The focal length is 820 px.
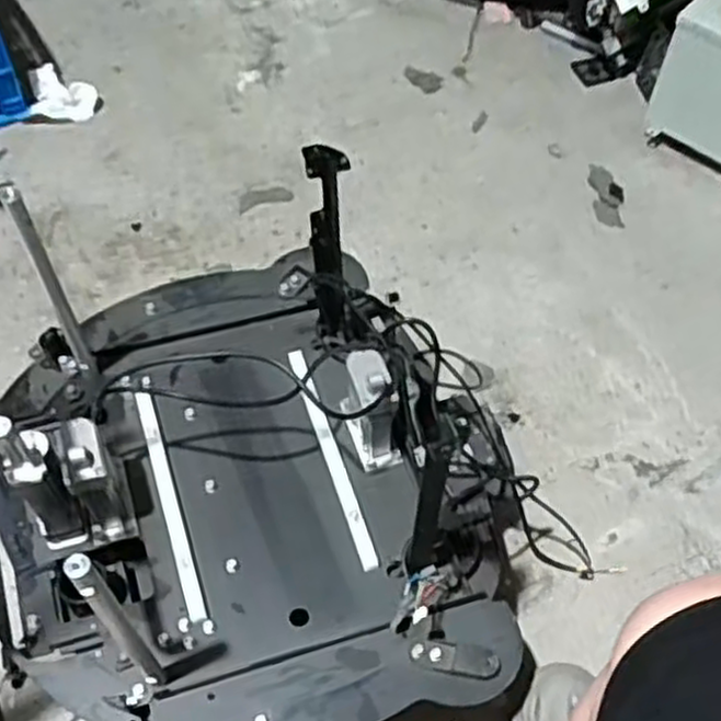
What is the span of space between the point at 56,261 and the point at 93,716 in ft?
2.637

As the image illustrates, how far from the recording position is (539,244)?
134.1 centimetres

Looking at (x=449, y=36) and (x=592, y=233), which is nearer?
(x=592, y=233)

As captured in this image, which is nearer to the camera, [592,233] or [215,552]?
[215,552]

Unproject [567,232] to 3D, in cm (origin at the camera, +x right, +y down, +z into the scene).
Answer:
(32.8, -18.8, 134.3)

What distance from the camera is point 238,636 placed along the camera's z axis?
2.586 feet

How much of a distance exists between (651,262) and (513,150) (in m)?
0.324

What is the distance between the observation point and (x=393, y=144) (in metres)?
1.468

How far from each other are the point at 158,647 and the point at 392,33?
125.4 centimetres

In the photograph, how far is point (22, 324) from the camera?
125.7 cm

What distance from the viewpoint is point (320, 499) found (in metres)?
0.896

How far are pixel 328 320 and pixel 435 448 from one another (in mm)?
383

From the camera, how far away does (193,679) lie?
0.758m

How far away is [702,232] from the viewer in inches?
51.61

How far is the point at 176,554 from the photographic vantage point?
84.1 centimetres

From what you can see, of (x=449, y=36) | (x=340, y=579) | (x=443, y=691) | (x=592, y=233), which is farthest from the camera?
(x=449, y=36)

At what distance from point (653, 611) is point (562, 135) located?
117.5cm

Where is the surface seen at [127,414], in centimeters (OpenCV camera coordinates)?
(-26.3, 7.0, 96.3)

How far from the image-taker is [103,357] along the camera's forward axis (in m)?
1.016

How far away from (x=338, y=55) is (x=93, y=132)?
459 millimetres

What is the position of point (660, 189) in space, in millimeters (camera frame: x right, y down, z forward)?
(480, -259, 1366)

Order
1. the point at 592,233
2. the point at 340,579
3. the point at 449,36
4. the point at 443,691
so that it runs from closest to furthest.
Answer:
the point at 443,691, the point at 340,579, the point at 592,233, the point at 449,36

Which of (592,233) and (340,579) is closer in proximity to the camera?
(340,579)
